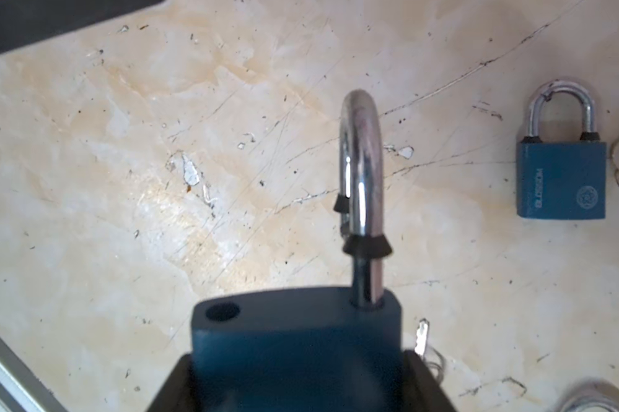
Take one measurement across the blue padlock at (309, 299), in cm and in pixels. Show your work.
True size ≈ 4.3 cm
Endpoints: (194, 309), (392, 293)
Apparent size = √((392 − 194)² + (309 − 293)²) = 199 px
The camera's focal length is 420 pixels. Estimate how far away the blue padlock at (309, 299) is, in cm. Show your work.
Depth = focal length × true size ÷ apparent size = 420 × 4.3 ÷ 199 = 9.1 cm
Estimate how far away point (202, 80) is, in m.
0.23
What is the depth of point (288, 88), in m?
0.22
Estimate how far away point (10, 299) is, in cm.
25.3
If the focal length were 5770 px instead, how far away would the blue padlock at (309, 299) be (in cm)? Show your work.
Depth = focal length × true size ÷ apparent size = 5770 × 4.3 ÷ 199 = 124.7 cm
